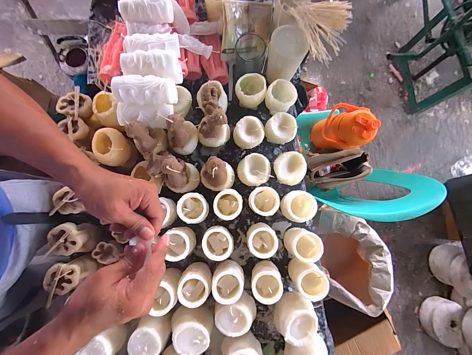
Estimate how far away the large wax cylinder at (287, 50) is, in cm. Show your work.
Edges: (292, 25), (284, 79)
Physical size ~ 13.6 cm
Size in the image = sqrt((292 - 284)**2 + (79 - 25)**2) = 55 px
Focal length ~ 220 px
Depth = focal length * physical size / size in the image = 220 * 13.6 / 55 = 54.4 cm
